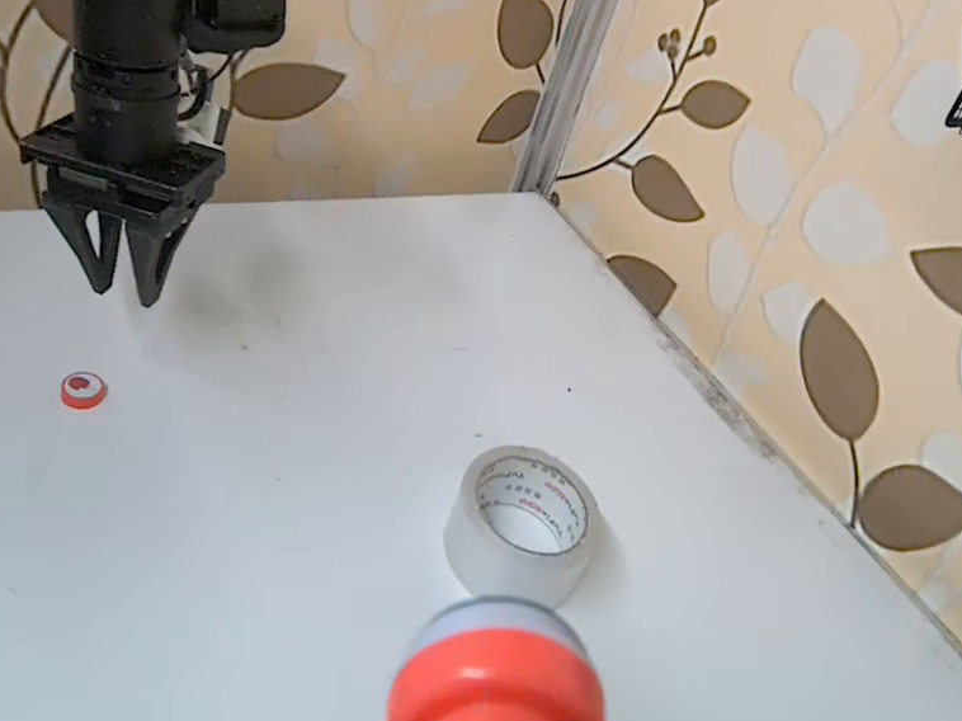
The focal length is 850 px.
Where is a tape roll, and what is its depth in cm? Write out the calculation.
Location: (519, 521)
Edge pixels: (450, 514), (592, 536)
Apparent size = sqrt((592 - 450)^2 + (536 - 514)^2) = 144 px
Real size: about 9.9 cm
Depth = focal length * real size / apparent size = 850 * 9.9 / 144 = 58.4 cm
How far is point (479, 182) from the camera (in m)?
1.034
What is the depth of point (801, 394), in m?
0.782
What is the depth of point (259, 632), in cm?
49.3
